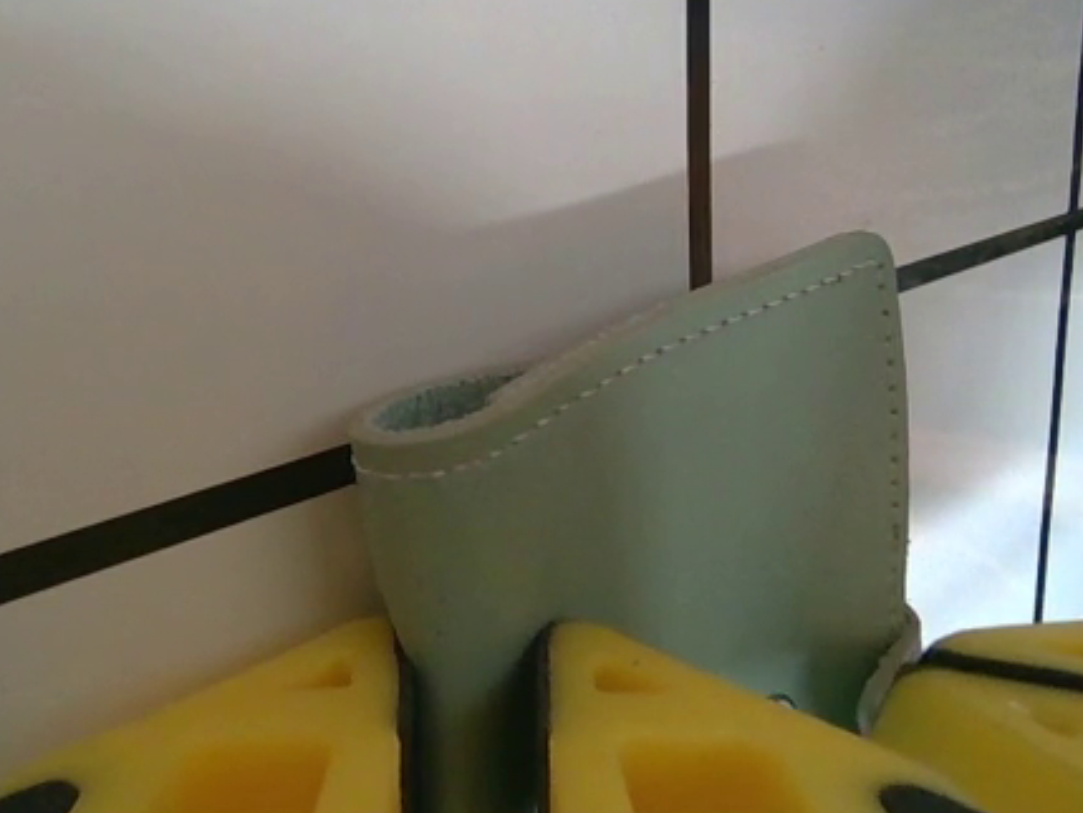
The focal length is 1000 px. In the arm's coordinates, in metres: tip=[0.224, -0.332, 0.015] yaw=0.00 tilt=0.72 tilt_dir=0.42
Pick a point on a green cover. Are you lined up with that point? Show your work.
Green cover: pixel (682, 483)
Spot straight below the gripper: (477, 674)
Gap right in the picture ≈ 0.019 m
Gap up in the picture ≈ 0.016 m
Picture right, in the arm's axes = (cos(yaw), sin(yaw)) = (cos(0.00), sin(0.00)) = (1.000, 0.000)
Picture up, in the arm's axes = (-sin(yaw), cos(yaw)) = (0.000, 1.000)
Move = gap right × picture right + gap up × picture up = 0.019 × (1.000, 0.000) + 0.016 × (0.000, 1.000) = (0.019, 0.016) m
Goal = tip + move = (0.224, -0.332) + (0.019, 0.016) = (0.243, -0.316) m
Length of the move = √(0.019² + 0.016²) = 0.025 m
Lined up (within 0.02 m)? 0.025 ≥ 0.02, so no
